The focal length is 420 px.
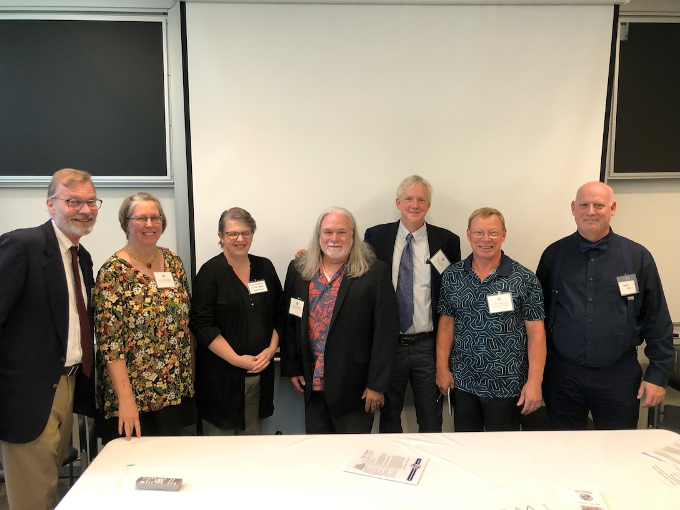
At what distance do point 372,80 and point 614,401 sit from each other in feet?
7.42

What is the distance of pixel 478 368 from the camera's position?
211 cm

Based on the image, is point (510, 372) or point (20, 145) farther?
point (20, 145)

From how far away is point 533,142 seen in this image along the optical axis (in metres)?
2.68

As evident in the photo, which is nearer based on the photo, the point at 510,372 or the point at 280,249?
the point at 510,372

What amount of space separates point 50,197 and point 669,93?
3684mm

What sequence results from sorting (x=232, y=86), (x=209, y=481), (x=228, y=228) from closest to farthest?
(x=209, y=481)
(x=228, y=228)
(x=232, y=86)

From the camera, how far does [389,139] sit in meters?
2.66

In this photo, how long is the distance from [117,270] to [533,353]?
6.57 ft

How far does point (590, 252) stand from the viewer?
86.8 inches

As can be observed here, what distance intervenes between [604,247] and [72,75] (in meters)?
3.30

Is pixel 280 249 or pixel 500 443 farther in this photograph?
pixel 280 249

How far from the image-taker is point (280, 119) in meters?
2.61

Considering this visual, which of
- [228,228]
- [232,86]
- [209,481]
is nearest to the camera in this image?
[209,481]

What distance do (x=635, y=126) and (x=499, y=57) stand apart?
1.08 meters

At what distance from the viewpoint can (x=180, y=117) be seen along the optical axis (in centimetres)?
259

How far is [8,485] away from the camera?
1.67 m

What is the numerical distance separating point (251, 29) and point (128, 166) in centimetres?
117

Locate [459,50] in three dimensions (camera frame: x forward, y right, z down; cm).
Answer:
(260, 75, -127)

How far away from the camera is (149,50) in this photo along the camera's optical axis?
8.73ft

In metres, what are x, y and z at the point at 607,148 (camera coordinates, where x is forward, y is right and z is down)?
(2.78, 1.78, -0.71)

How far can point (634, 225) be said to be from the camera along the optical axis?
2.94m

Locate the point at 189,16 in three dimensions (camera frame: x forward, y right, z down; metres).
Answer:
(2.52, -0.91, -1.44)
